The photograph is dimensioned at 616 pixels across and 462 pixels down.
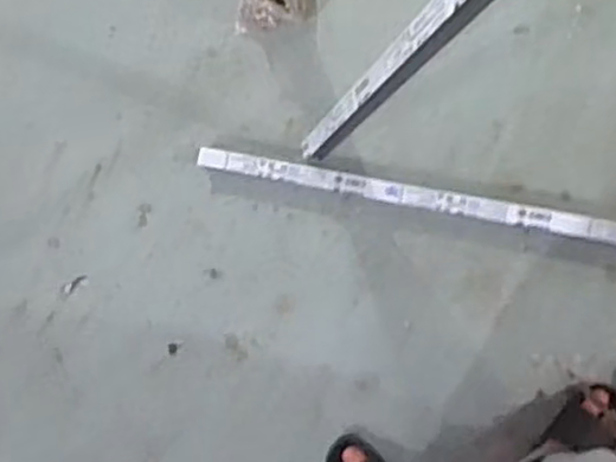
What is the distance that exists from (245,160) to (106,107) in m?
0.30

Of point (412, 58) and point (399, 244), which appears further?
point (399, 244)

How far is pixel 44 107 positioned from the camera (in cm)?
156.0

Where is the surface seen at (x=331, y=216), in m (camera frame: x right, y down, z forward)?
(0.042, -0.026, 1.451)

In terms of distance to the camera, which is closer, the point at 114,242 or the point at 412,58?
the point at 412,58

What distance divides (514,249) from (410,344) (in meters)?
0.24

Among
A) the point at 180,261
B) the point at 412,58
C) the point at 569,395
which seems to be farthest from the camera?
the point at 180,261

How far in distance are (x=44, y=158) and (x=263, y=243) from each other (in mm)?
456

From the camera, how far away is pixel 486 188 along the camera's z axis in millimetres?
1435

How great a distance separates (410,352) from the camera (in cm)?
141.1

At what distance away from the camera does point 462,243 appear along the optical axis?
1397 mm

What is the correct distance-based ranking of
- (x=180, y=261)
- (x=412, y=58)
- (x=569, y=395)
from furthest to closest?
(x=180, y=261) → (x=569, y=395) → (x=412, y=58)

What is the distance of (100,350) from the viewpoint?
149.2 centimetres

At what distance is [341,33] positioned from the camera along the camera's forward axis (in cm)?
146.8

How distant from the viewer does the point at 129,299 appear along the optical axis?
149.5 cm

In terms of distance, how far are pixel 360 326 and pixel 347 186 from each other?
0.25 m

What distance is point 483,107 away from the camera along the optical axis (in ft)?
4.77

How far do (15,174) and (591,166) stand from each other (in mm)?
1061

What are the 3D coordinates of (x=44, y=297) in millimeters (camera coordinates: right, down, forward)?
(-493, 126, 1506)

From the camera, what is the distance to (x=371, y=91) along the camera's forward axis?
3.730 feet

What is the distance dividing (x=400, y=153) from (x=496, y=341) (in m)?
0.38

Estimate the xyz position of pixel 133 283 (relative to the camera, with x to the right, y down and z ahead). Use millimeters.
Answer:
(-326, 99, 1499)
